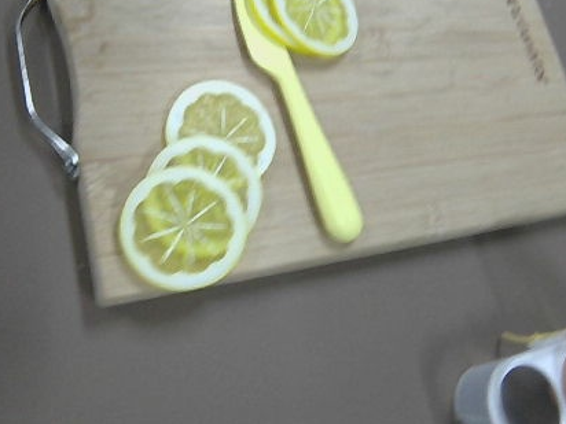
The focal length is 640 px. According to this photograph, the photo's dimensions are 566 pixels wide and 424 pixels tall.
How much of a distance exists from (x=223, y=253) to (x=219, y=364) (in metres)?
0.056

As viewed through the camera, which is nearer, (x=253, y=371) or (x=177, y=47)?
(x=253, y=371)

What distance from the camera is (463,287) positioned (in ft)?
1.277

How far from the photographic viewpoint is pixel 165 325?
0.309m

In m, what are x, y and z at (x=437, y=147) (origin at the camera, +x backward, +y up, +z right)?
(-0.399, 0.040, 0.096)

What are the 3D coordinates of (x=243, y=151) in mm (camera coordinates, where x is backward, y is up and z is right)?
(-333, 32, -21)

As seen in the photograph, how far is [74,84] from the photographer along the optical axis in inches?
12.43

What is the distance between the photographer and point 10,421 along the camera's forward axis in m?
0.269

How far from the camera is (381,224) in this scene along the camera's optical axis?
0.361 m

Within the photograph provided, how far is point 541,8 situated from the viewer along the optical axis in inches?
20.22

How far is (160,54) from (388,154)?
5.66 inches

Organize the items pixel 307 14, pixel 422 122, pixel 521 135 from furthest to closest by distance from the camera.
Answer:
1. pixel 521 135
2. pixel 422 122
3. pixel 307 14

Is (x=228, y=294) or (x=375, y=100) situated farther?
(x=375, y=100)

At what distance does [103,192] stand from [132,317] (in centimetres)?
6.1

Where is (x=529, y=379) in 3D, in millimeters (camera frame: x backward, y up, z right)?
(-334, -87, 128)

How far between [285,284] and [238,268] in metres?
0.036

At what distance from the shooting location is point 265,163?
33.6 centimetres

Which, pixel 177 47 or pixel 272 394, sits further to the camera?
pixel 177 47

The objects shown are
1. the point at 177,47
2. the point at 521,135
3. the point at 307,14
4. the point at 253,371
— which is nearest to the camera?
the point at 253,371

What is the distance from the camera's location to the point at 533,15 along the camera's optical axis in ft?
1.586

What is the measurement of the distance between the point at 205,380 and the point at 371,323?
0.330 ft

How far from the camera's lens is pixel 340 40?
0.381 m

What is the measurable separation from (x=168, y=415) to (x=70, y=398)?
0.045m
